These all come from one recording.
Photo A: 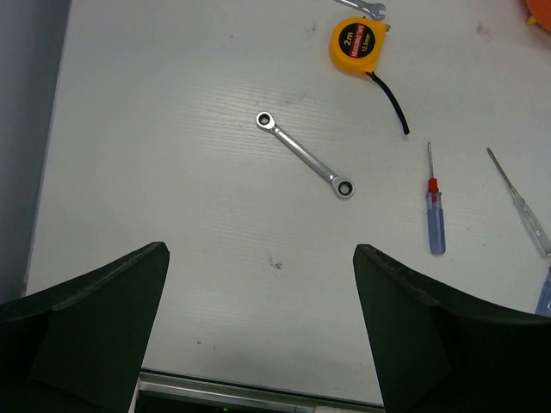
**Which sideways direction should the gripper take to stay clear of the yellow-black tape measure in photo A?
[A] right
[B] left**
[B] left

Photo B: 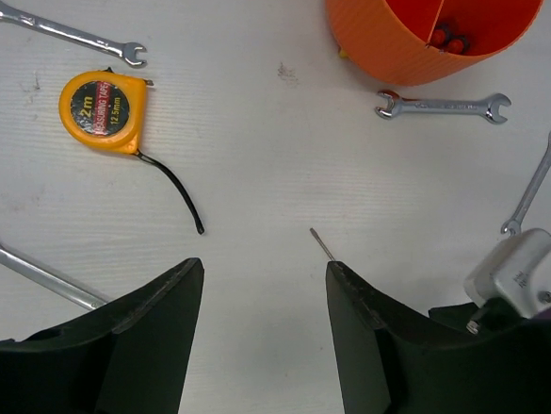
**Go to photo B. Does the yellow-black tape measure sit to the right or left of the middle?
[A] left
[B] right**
[A] left

